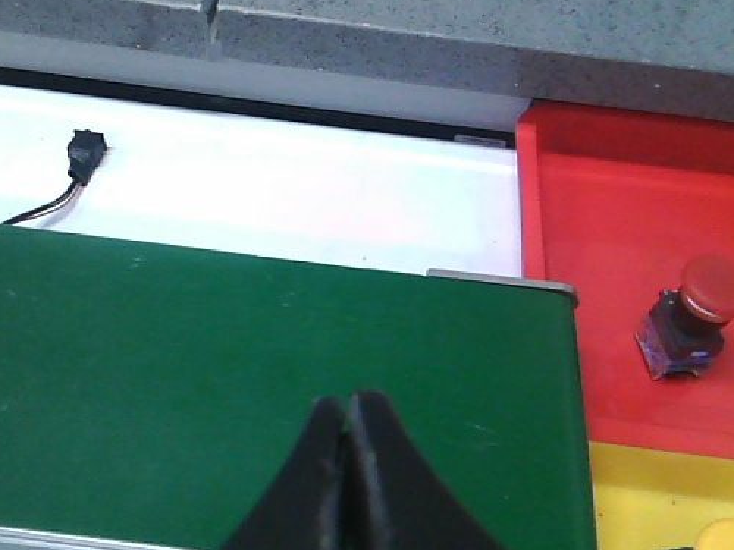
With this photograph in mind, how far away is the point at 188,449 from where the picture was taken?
0.31 metres

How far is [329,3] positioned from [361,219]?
14.1cm

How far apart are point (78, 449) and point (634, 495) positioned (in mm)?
278

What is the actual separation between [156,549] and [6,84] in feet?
1.29

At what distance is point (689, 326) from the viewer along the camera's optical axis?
0.40 metres

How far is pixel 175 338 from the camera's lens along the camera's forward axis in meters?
0.34

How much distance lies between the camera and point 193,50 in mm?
478

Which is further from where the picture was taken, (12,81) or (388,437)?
(12,81)

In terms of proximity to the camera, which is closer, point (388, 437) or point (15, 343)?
point (388, 437)

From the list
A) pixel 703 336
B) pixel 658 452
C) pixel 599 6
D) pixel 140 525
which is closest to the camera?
pixel 140 525

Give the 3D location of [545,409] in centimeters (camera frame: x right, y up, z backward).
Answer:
(8.2, -6.2, -34.0)

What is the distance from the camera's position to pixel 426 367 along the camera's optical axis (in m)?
0.35

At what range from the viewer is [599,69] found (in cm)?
46.2

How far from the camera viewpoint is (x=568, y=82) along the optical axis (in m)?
0.47

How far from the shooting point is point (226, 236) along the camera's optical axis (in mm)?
466

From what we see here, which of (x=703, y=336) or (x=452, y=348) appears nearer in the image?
(x=452, y=348)

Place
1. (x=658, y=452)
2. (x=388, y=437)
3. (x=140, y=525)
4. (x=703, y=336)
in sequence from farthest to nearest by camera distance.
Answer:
(x=703, y=336) > (x=658, y=452) > (x=140, y=525) > (x=388, y=437)

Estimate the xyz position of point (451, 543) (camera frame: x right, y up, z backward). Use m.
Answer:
(0.008, -0.026, -0.073)

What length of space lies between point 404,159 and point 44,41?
26.7cm

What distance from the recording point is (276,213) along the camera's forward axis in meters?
0.48

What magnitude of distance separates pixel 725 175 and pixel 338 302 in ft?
1.09

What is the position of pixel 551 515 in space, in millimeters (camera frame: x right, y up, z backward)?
(77, -101, -312)
